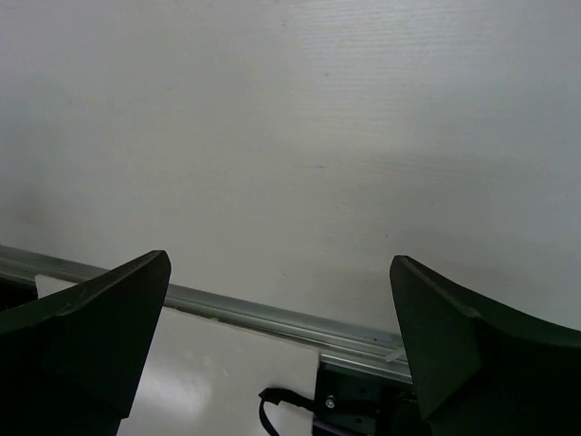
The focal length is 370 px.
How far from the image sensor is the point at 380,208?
1.115 feet

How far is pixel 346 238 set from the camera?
35.8 cm

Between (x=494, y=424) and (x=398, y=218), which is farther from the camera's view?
(x=398, y=218)

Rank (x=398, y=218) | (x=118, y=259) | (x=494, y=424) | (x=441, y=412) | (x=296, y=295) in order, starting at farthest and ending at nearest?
(x=118, y=259), (x=296, y=295), (x=398, y=218), (x=441, y=412), (x=494, y=424)

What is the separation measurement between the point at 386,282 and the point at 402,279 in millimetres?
229

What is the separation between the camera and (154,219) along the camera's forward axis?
429 mm

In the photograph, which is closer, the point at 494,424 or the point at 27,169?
the point at 494,424

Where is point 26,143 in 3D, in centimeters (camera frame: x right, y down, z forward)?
(-33.3, -9.4, 46.6)

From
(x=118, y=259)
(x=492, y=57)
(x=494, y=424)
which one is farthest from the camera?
(x=118, y=259)

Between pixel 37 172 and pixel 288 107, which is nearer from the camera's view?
pixel 288 107

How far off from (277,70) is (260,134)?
60mm

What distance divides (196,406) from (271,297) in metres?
0.202

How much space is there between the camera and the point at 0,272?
544 millimetres

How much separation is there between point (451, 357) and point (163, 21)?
1.287 ft

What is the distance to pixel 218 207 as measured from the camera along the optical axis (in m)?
0.396

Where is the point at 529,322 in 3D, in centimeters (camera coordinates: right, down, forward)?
(5.2, 2.3, 8.0)

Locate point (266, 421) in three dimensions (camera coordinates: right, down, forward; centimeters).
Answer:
(-2.8, 23.9, 43.1)

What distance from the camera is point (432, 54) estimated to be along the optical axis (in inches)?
11.64

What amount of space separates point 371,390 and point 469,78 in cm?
31.9

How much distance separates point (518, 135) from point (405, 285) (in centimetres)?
22.8

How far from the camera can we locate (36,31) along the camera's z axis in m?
0.418

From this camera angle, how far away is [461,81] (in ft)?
0.963

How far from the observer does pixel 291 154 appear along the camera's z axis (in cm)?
35.5
